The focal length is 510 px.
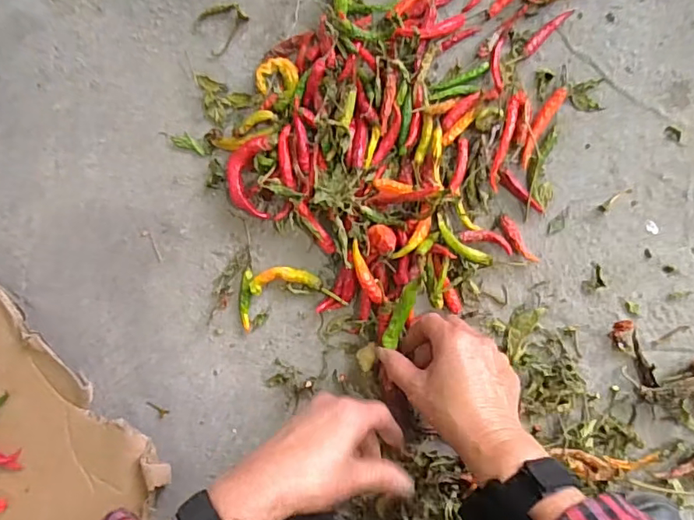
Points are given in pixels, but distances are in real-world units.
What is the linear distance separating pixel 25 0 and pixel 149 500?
549 millimetres

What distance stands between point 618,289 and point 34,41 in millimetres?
651

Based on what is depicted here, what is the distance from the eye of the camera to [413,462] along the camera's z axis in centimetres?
49.4

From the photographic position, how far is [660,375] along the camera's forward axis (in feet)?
1.598

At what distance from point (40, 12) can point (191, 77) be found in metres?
0.190

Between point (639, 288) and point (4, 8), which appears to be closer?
point (639, 288)

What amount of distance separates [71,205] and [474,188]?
16.55 inches

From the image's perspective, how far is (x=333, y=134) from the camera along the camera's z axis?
487 mm

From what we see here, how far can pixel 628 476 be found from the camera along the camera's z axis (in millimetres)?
482

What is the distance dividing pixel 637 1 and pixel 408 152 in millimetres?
249

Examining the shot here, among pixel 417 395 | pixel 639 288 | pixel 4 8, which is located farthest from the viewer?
pixel 4 8

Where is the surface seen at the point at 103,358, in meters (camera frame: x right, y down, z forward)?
(-0.260, 0.105, 0.528)

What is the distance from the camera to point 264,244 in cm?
51.9

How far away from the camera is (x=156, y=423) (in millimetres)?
525

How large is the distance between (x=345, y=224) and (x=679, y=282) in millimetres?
307

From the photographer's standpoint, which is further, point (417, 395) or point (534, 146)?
point (534, 146)

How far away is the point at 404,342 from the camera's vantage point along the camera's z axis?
47.8cm

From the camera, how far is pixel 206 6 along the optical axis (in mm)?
522

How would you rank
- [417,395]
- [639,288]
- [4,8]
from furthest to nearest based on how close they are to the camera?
[4,8]
[639,288]
[417,395]

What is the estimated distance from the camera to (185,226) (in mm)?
524

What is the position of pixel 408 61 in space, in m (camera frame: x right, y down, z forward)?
(0.058, -0.189, 0.487)

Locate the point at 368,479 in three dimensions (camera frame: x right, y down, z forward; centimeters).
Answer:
(1.6, 16.4, 38.0)
